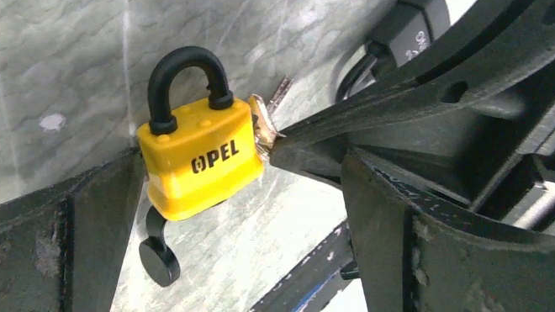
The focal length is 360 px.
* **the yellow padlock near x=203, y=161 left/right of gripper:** left
